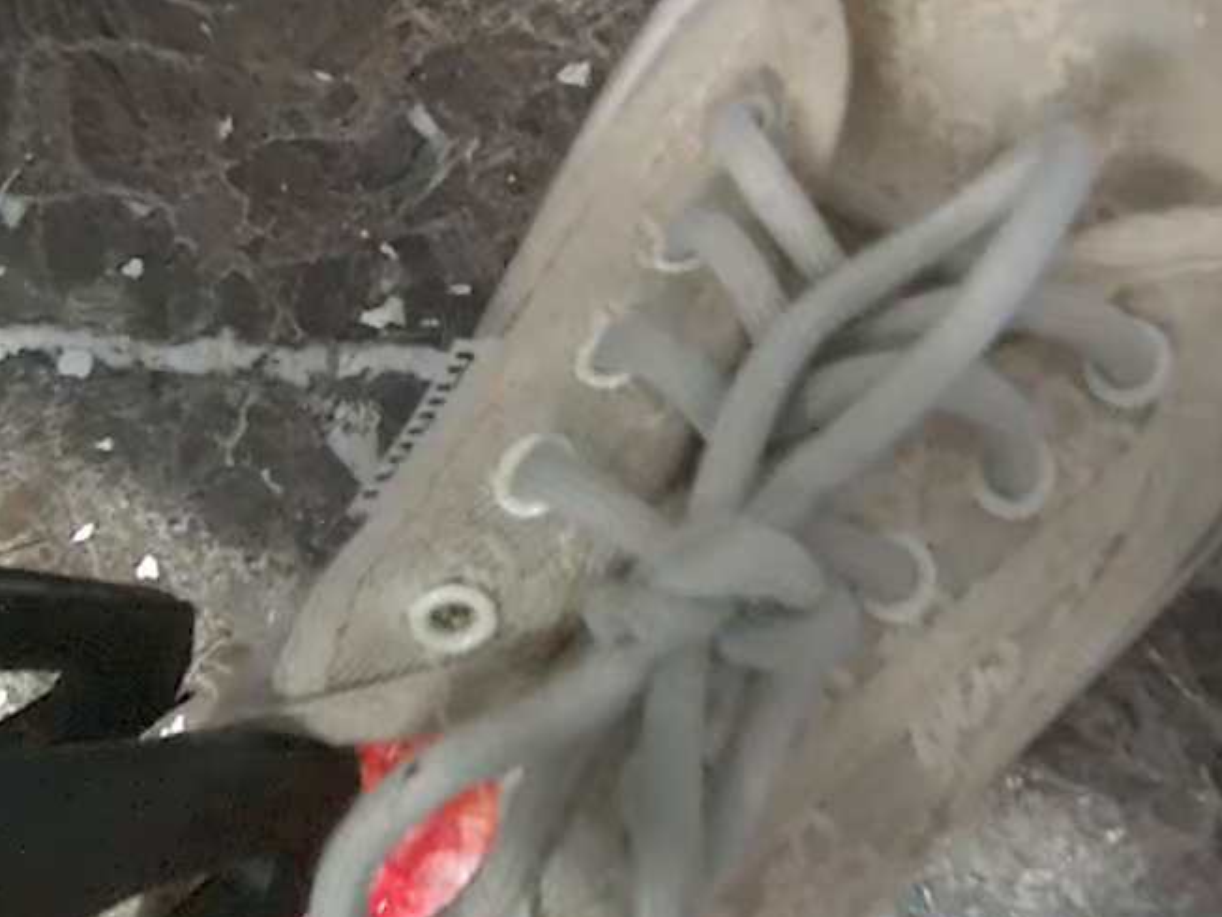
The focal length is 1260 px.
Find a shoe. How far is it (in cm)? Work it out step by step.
Position in the image: (1007, 201)
Endpoints: (530, 230), (1088, 682)
Size in pixels = √((1088 - 530)² + (682 - 230)²) = 718 px
Actual size ≈ 7.7 cm
Depth = focal length · actual size / size in pixels = 1260 · 7.7 / 718 = 13.5 cm
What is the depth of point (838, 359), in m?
0.128
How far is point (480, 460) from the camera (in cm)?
13.3
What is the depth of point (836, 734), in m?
0.129
